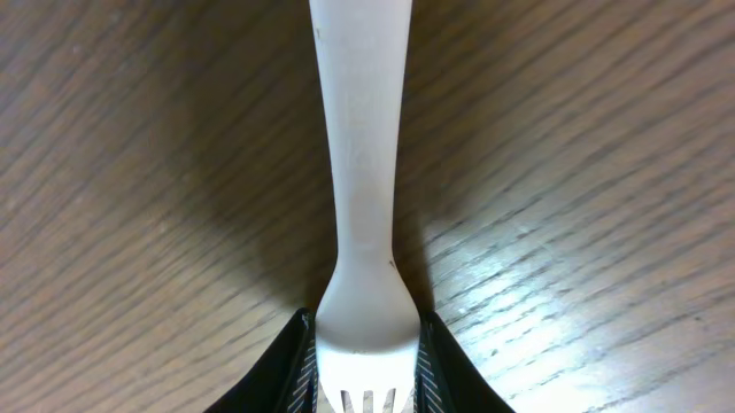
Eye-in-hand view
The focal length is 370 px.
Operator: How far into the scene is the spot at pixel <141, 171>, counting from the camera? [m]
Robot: Around 0.086 m
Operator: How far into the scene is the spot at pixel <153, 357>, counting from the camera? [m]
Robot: Around 0.108 m
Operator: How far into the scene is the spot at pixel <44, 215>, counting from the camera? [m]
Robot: Around 0.092 m
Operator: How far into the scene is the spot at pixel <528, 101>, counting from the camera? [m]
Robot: Around 0.074 m
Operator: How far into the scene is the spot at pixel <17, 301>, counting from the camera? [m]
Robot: Around 0.104 m
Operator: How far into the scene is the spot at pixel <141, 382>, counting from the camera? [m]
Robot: Around 0.113 m
